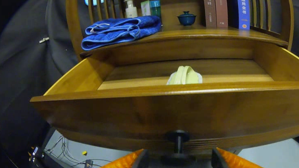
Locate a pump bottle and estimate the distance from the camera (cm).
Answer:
[129, 8], 43.6 cm

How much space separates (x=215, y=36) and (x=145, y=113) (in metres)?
0.219

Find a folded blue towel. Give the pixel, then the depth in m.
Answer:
(120, 30), 0.280 m

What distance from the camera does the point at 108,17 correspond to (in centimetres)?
43.2

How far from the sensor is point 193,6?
46.7 cm

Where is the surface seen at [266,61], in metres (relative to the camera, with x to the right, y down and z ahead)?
(0.300, -0.084, 0.247)

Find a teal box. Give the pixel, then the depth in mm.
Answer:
[154,8], 421 mm

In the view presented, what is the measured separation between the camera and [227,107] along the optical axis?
93 millimetres

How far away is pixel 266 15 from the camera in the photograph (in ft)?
0.734

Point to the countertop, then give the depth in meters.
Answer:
[198, 32], 0.261 meters

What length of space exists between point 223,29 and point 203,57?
4.62 inches

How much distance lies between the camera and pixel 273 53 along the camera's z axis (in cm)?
20.8

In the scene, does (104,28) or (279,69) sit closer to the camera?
(279,69)

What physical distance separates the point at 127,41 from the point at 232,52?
302 mm

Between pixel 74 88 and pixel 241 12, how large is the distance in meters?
0.525

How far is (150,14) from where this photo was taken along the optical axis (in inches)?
17.56

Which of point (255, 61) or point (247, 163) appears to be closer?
point (247, 163)

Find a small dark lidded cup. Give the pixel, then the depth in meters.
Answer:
(186, 18), 0.409 meters

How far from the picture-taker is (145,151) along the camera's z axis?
131mm

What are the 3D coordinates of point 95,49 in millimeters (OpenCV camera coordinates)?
(-140, -99, 308)

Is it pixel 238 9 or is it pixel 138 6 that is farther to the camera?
pixel 138 6

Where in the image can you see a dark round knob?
[177,137]

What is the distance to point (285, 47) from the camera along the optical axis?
0.171 metres
